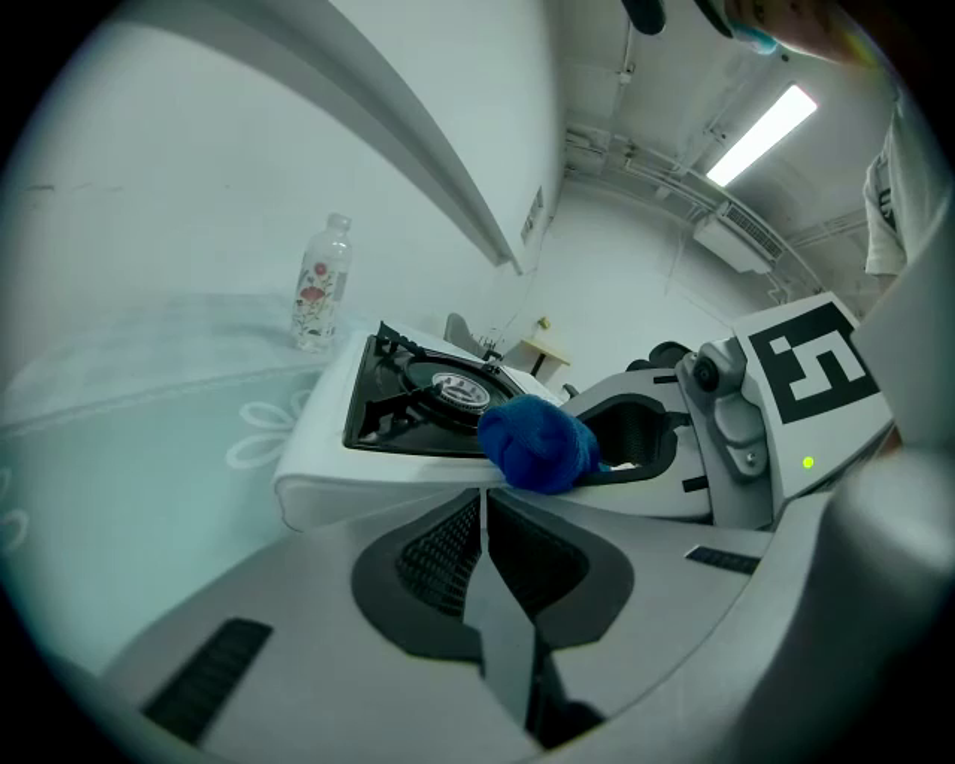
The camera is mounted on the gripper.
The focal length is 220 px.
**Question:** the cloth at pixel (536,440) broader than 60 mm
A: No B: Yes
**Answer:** A

